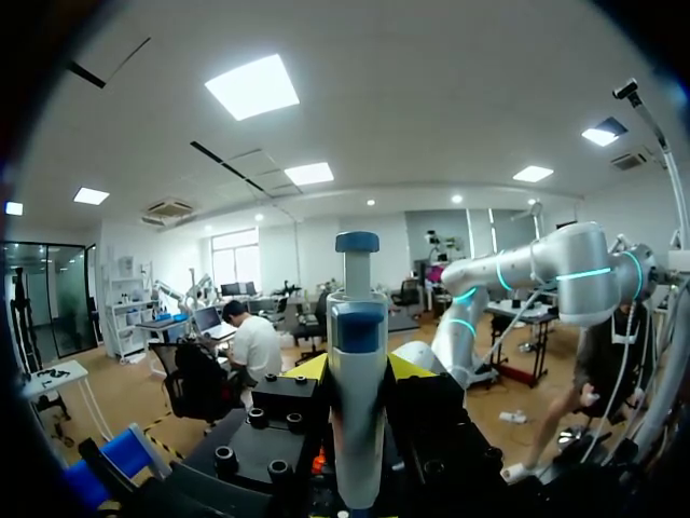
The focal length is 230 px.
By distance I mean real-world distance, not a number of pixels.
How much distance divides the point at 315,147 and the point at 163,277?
4454 mm

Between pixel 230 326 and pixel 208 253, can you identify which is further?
pixel 208 253

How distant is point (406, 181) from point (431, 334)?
105.19 inches

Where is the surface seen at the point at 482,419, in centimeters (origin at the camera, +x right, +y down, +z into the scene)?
(100.4, 118.5, 133.1)

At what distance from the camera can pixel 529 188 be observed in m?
3.549

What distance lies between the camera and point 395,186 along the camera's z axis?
3.675 metres

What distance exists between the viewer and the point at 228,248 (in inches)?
207.99

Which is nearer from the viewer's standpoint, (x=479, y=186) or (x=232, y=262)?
(x=479, y=186)

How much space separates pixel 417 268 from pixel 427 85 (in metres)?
4.202

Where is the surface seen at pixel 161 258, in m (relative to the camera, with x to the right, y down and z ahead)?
(-4.419, -0.268, 3.792)

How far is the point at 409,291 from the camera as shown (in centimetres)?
469.3

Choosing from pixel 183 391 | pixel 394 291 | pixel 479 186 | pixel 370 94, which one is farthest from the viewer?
pixel 394 291

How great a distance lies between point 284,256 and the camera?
521.8 centimetres

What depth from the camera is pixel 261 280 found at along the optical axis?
5.207 meters

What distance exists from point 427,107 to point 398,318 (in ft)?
6.650

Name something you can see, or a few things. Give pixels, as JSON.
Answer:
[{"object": "pipette", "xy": [356, 336]}]

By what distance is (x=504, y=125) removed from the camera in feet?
5.679

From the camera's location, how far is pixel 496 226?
5242 millimetres
